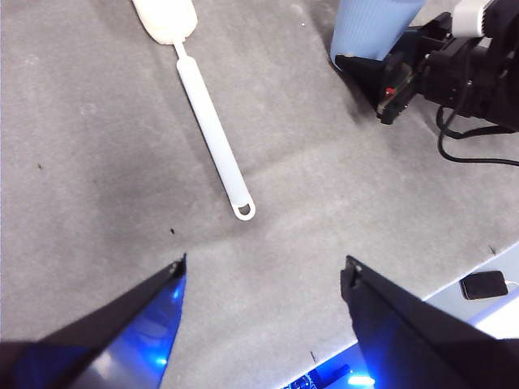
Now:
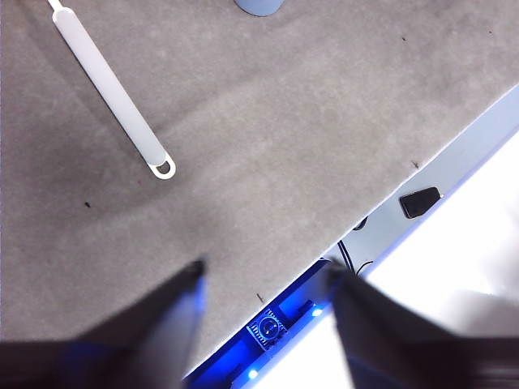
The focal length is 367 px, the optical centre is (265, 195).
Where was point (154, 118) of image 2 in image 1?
[244, 163]
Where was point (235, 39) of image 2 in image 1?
[328, 101]
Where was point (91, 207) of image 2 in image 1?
[175, 234]
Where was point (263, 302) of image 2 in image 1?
[315, 361]
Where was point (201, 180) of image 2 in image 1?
[275, 227]
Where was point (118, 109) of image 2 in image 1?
[216, 150]
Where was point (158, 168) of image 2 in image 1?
[239, 208]
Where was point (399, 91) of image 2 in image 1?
[483, 172]
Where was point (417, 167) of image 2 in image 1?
[494, 253]
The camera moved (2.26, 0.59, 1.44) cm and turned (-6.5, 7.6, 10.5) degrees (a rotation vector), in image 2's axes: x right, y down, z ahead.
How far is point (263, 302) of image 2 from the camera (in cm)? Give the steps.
In image 1: (315, 361)
Lens distortion: small
With the camera's turn undone = (315, 361) rotated by (6.5, -7.6, -10.5) degrees = (289, 305)
Disparity in x = 289 - 263 = 26 px
Pixels from centre = 289 - 265 = 24 px
Depth = (focal length × move right - pixels from centre × move ahead) / disparity = (367 × 2.26 - 24 × 1.44) / 26 = (829.42 - 34.56) / 26 = 794.86 / 26 = 30.6 cm
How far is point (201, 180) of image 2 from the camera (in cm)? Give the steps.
In image 1: (275, 227)
Lens distortion: small
With the camera's turn undone = (275, 227) rotated by (6.5, -7.6, -10.5) degrees = (228, 188)
Disparity in x = 228 - 201 = 27 px
Pixels from centre = 228 - 265 = -37 px
Depth = (focal length × move right - pixels from centre × move ahead) / disparity = (367 × 2.26 - (-37) × 1.44) / 27 = (829.42 - (-53.28)) / 27 = 882.7 / 27 = 32.7 cm
